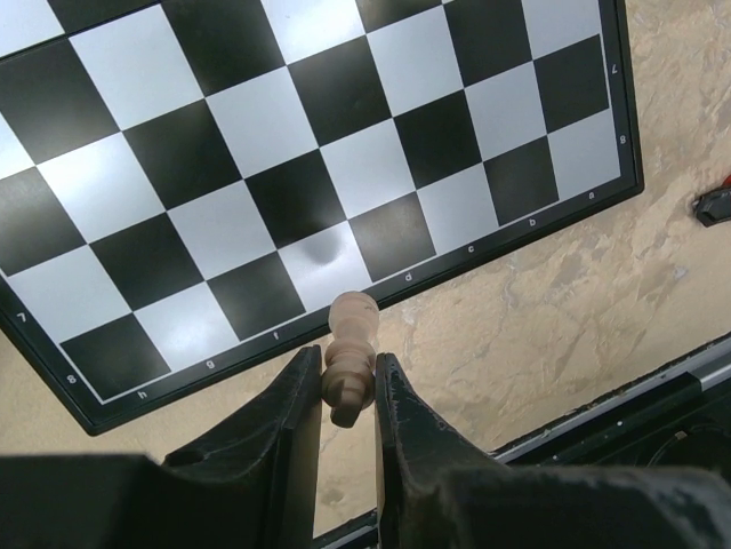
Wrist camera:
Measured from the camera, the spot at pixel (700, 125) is 249 millimetres away.
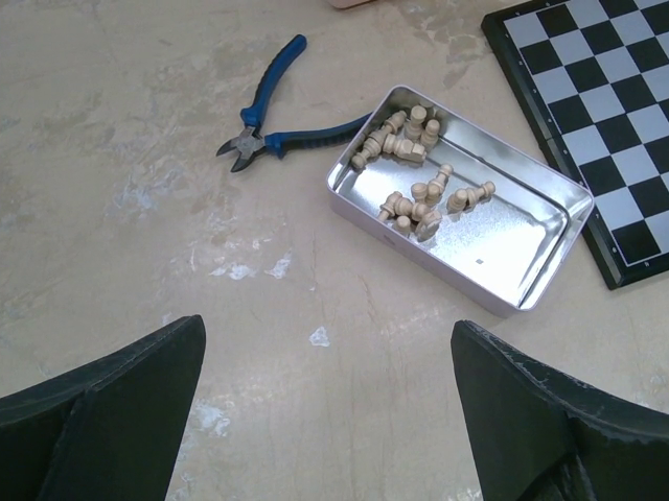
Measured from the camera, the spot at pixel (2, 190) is 434 millimetres away.
